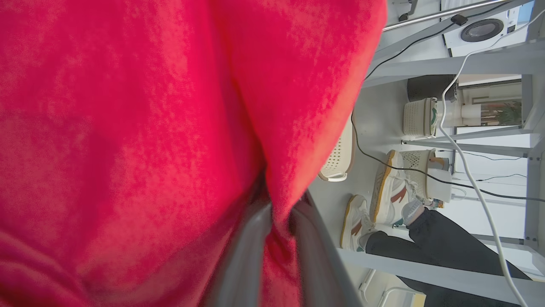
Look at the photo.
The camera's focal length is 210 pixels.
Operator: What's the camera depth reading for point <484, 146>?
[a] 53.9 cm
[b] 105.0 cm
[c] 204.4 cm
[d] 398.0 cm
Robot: b
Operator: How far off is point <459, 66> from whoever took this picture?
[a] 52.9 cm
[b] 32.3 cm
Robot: a
